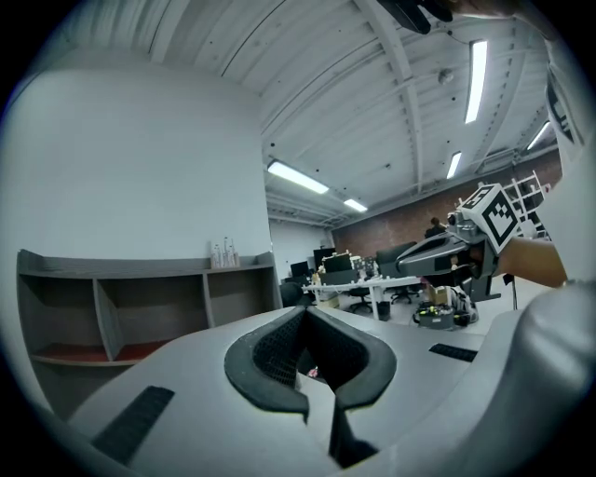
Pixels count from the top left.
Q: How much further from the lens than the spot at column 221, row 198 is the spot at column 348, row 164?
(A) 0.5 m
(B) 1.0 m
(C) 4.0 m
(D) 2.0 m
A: (D)
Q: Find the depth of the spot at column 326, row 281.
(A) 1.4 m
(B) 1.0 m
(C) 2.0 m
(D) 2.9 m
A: (D)
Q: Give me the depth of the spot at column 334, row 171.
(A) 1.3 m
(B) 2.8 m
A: (B)
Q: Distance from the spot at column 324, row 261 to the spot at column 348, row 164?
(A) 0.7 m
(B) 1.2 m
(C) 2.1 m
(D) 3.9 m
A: (C)
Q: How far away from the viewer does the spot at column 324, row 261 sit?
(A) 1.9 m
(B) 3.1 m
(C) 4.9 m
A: (B)
